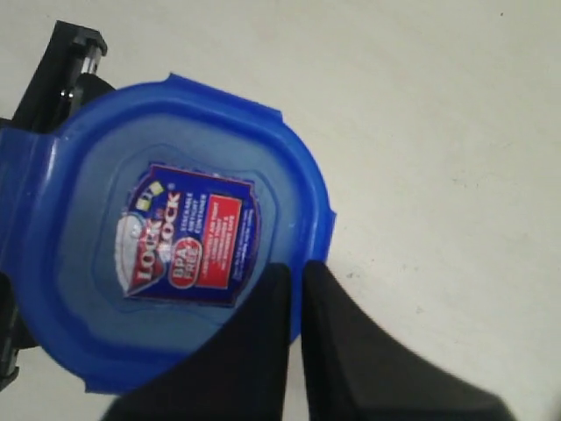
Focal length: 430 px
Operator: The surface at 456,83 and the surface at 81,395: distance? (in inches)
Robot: 12.6 inches.
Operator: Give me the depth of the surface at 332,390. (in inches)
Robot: 2.4 inches.
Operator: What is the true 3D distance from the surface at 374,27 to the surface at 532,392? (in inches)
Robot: 10.3 inches.
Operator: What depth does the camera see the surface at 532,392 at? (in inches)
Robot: 10.5 inches.
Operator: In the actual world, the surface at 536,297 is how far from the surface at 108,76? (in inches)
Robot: 12.8 inches.
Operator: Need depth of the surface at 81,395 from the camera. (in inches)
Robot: 10.5 inches.
